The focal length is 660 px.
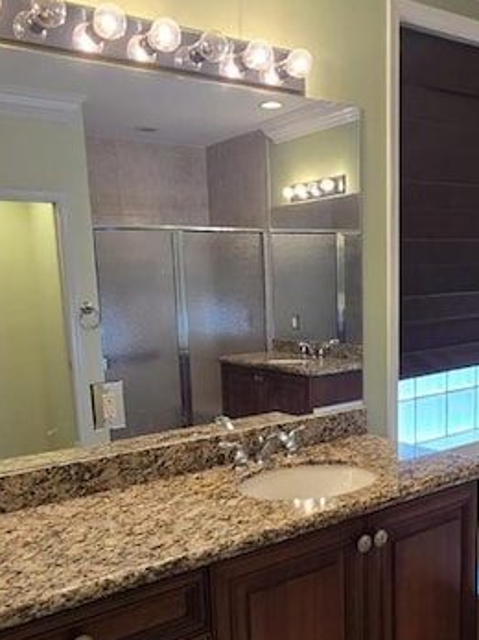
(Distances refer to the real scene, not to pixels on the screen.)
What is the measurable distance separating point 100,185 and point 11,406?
599mm

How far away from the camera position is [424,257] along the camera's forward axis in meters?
2.52

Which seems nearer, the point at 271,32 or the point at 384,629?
the point at 384,629

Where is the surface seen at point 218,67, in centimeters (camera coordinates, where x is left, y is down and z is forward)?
(5, -68, 194)

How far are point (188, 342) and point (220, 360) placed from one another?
0.12m

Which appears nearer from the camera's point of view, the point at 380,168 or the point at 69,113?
the point at 69,113

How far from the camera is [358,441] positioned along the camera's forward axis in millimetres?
2178

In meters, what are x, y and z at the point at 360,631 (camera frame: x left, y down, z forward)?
(-0.32, 0.82, 1.63)

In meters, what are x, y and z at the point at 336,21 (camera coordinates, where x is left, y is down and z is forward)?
(-0.31, -0.92, 2.22)

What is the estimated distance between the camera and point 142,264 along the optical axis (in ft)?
6.00

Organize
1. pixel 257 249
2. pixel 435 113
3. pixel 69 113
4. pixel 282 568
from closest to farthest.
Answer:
pixel 282 568 < pixel 69 113 < pixel 257 249 < pixel 435 113

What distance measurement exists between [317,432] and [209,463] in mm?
419

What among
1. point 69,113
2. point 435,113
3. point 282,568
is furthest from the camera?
point 435,113

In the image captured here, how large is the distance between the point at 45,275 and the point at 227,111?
710mm

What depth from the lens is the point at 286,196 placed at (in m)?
2.11

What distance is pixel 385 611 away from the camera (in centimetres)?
168

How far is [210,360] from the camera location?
6.45 feet

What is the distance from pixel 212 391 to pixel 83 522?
1.95 feet

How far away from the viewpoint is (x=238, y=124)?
200 cm

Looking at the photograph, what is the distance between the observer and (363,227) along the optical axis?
7.46 ft

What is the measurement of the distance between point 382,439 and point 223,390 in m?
0.60

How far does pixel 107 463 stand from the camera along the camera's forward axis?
1746 mm

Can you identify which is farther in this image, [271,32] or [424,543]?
[271,32]
